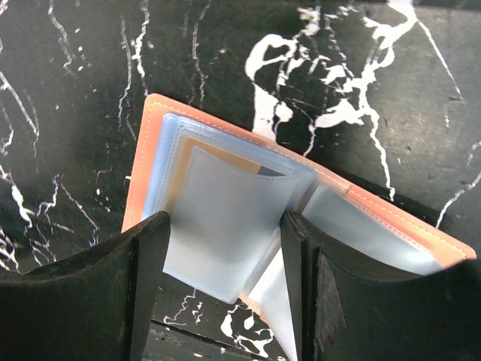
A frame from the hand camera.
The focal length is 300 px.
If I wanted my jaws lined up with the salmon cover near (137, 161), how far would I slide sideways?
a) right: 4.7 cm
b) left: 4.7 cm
b
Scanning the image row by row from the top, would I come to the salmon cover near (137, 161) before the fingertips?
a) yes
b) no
a
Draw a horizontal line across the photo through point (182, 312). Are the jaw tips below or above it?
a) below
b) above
b
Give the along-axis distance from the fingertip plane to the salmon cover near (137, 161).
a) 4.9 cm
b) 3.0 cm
b
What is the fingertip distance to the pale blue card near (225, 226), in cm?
0.6 cm.
